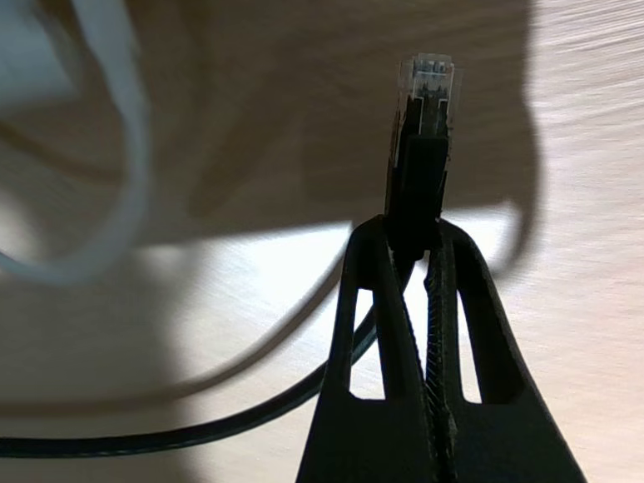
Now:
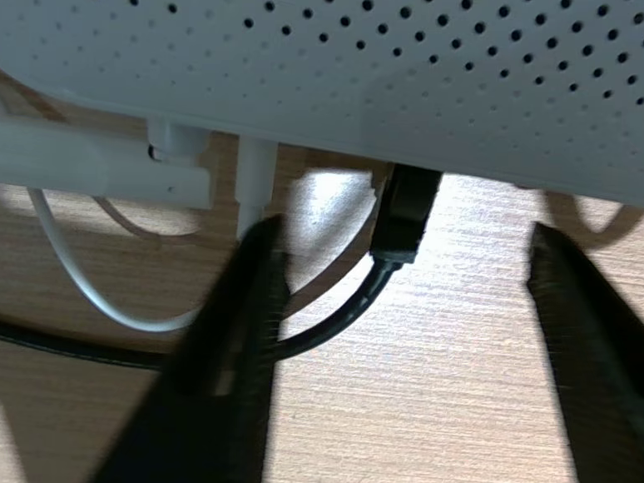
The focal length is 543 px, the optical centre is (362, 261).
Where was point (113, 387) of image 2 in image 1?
[108, 402]
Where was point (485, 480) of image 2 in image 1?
[567, 365]
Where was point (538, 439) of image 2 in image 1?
[606, 288]
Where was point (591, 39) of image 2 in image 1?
out of view
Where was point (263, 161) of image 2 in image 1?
out of view
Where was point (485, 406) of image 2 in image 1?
[527, 268]
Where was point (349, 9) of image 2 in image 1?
out of view
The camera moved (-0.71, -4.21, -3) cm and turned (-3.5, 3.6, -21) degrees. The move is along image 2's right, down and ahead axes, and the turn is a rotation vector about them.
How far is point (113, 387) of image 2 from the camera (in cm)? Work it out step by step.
In image 1: (108, 402)
Lens distortion: small
Corrected for the turn = (108, 402) rotated by (3.5, -3.6, 21) degrees = (39, 263)
Shift in y = 263 - 387 = -124 px
Pixels from centre = 263 - 261 = 2 px
Depth = (focal length × move down - pixels from centre × move ahead) / shift = (543 × (-4.21) - 2 × (-3)) / (-124) = (-2286.03 - (-6)) / (-124) = -2280.03 / (-124) = 18.4 cm
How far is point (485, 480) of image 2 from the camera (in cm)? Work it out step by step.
In image 1: (567, 365)
Lens distortion: small
Corrected for the turn = (567, 365) rotated by (3.5, -3.6, 21) degrees = (484, 388)
Shift in y = 388 - 480 = -92 px
Pixels from centre = 388 - 261 = 127 px
Depth = (focal length × move down - pixels from centre × move ahead) / shift = (543 × (-4.21) - 127 × (-3)) / (-92) = (-2286.03 - (-381)) / (-92) = -1905.03 / (-92) = 20.7 cm
